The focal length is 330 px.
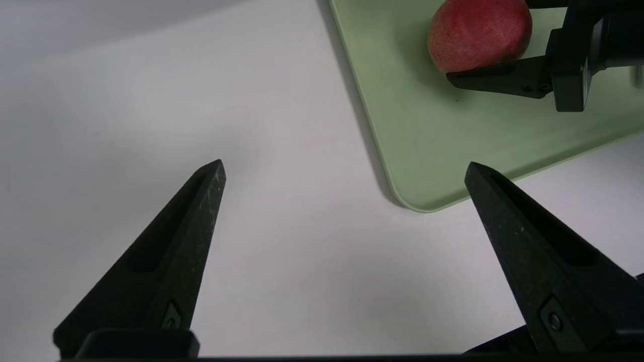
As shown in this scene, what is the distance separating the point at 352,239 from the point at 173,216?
0.706ft

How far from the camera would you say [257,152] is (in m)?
0.280

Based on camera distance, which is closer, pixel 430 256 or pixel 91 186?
pixel 91 186

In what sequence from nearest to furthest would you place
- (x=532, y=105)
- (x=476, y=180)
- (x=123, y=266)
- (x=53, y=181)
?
(x=123, y=266)
(x=476, y=180)
(x=53, y=181)
(x=532, y=105)

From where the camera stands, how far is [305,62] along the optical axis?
0.933ft

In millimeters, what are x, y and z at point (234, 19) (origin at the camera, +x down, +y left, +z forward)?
(-140, 74, 276)

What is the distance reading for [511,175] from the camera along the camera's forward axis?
1.006ft

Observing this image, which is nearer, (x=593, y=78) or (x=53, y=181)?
(x=53, y=181)

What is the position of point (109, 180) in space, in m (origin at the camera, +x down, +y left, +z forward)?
(-0.002, 0.174, 0.265)

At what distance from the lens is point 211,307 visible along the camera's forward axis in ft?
0.906

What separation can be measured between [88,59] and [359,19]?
23.0 centimetres

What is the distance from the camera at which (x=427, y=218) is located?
11.80 inches

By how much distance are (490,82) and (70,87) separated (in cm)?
33.3

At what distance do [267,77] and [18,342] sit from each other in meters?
0.293

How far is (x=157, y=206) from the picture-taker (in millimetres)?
270

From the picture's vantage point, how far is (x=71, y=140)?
261mm

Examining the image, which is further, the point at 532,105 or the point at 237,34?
the point at 532,105

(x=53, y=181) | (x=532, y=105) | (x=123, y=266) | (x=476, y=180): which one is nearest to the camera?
(x=123, y=266)

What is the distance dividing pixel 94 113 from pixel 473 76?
1.005 ft

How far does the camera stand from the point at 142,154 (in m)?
0.268

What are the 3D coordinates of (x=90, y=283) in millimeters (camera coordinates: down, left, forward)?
(83, 190, 264)

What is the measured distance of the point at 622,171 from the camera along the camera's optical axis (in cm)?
32.3

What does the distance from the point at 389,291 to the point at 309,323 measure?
78 millimetres
